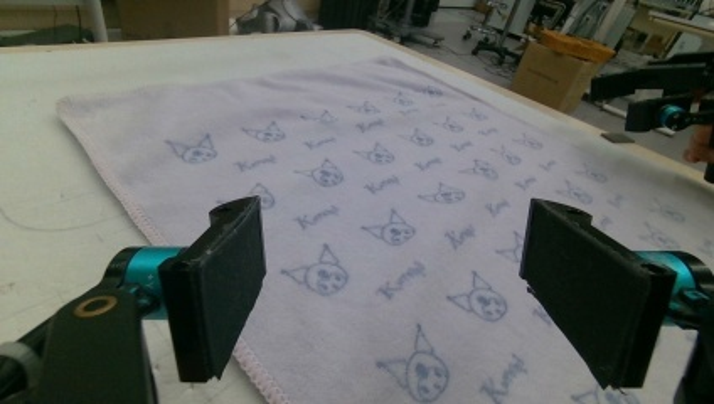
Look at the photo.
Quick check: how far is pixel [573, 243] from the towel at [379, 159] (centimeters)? 19.7
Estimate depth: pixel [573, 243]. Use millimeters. 79
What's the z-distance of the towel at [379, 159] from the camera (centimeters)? 26.9
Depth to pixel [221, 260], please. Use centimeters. 7.1
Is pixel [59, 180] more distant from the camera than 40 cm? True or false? false
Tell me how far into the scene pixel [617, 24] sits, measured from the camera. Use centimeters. 280.4
